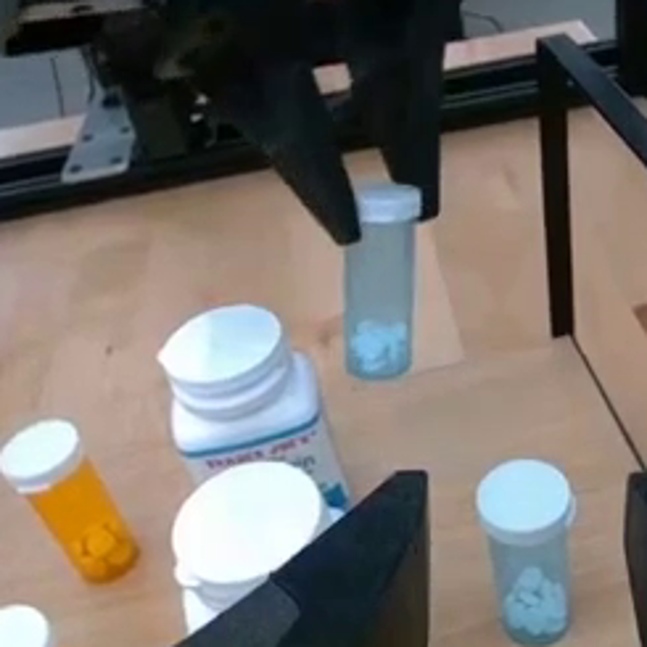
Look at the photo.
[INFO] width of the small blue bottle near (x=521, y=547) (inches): 0.9
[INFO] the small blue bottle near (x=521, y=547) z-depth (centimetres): 23.7
